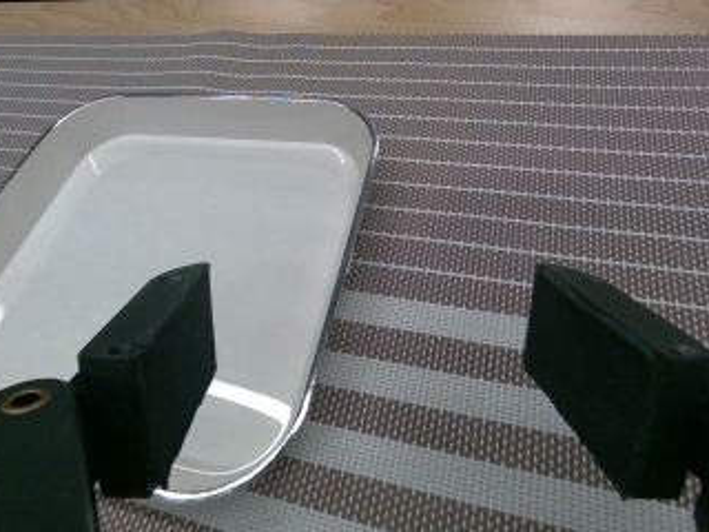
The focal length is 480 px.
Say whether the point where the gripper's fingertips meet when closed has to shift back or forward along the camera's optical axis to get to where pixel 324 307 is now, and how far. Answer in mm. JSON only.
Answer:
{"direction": "forward", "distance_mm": 50}

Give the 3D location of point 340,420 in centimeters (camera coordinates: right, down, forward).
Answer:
(-0.4, 4.5, 14.1)

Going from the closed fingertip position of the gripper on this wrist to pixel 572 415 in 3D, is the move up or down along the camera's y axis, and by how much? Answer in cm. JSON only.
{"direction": "down", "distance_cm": 2.0}

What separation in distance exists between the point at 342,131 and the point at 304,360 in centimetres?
9.4

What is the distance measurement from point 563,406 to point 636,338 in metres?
0.023

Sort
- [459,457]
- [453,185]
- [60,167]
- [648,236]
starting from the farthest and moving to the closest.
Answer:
[60,167]
[453,185]
[648,236]
[459,457]

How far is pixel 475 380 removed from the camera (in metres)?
0.142

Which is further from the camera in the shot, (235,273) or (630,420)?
(235,273)

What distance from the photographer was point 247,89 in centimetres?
23.8

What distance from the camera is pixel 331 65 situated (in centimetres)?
23.9

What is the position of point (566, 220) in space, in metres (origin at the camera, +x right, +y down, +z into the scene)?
(0.073, -0.016, 0.169)

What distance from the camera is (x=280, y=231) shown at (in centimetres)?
18.3

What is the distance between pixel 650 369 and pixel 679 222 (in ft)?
0.395

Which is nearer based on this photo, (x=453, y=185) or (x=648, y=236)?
(x=648, y=236)

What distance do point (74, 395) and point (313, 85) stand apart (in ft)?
0.652

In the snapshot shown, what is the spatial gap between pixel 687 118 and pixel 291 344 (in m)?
0.171

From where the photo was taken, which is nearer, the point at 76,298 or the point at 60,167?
the point at 76,298

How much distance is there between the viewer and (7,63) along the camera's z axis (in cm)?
28.8

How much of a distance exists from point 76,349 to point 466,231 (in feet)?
0.474

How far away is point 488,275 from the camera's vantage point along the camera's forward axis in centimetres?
16.1

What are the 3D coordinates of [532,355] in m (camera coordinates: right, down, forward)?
(0.035, 0.018, 0.098)

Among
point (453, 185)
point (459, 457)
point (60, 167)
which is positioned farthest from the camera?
point (60, 167)

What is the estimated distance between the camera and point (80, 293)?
0.588 ft

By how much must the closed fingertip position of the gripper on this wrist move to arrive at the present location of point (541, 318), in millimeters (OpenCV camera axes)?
(32, 4, -19)

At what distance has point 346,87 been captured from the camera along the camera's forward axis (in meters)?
0.227

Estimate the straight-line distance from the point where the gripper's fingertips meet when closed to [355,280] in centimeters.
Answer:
5.4

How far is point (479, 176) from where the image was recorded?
18.5cm
